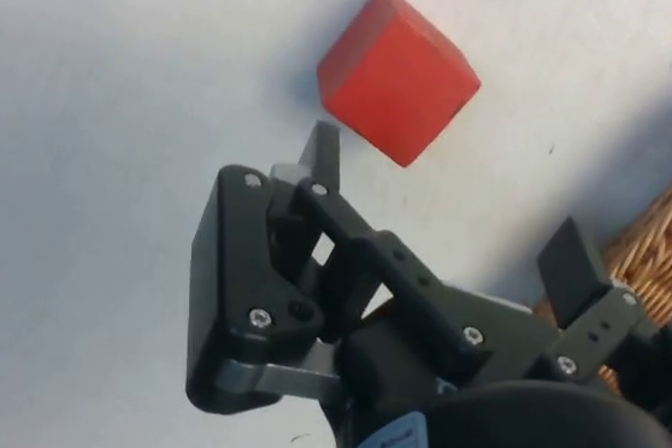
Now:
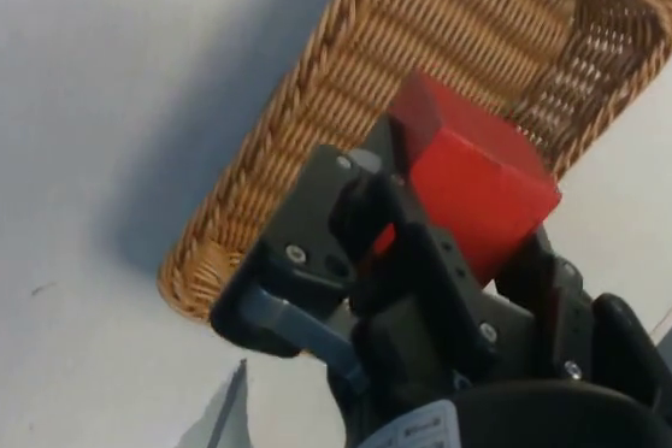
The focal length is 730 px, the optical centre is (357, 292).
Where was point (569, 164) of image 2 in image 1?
out of view
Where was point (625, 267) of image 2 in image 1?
out of view
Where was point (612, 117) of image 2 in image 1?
out of view
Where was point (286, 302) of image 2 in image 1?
moved
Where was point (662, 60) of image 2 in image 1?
out of view
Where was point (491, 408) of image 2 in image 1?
on the gripper
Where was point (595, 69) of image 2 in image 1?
out of view
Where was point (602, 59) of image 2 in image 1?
out of view
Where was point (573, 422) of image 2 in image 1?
on the gripper
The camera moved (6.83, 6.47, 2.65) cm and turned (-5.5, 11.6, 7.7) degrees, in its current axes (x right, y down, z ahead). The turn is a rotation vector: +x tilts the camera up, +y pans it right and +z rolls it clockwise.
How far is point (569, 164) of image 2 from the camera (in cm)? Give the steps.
In image 1: out of view, so can't triangulate
Depth by eye ≈ 44.6 cm
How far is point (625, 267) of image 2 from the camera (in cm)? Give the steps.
In image 1: out of view, so can't triangulate
Depth by eye ≈ 63.2 cm
